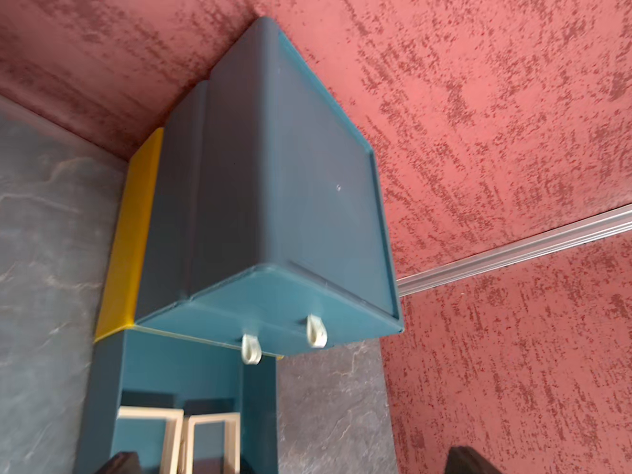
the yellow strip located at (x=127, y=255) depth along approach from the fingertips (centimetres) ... 21
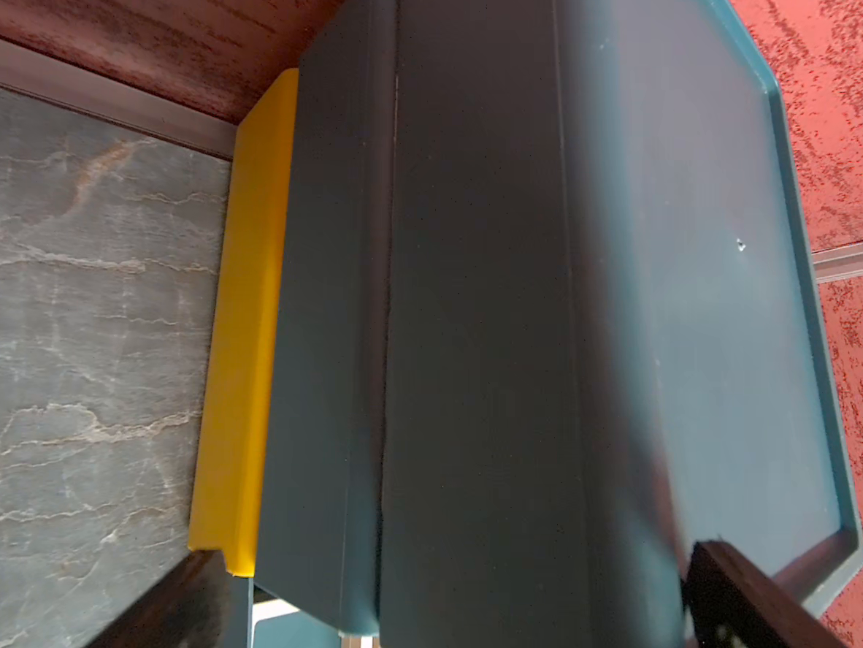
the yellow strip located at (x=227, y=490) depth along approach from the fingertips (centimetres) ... 8
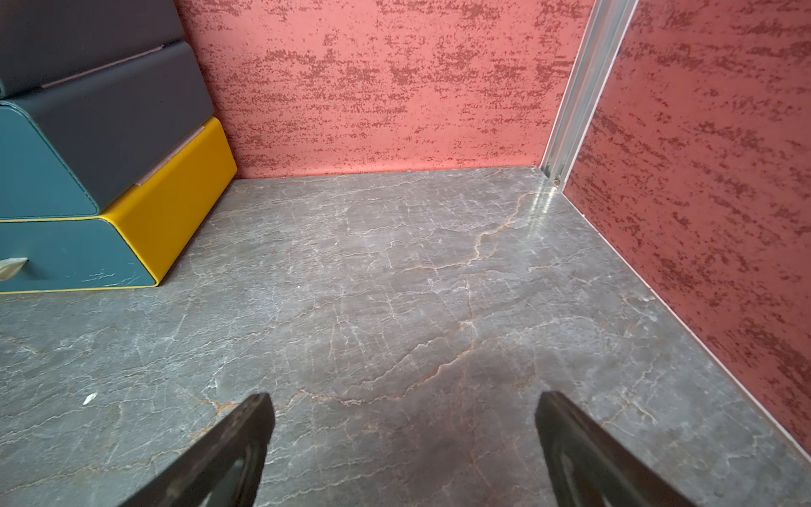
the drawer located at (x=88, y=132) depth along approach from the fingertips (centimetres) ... 15
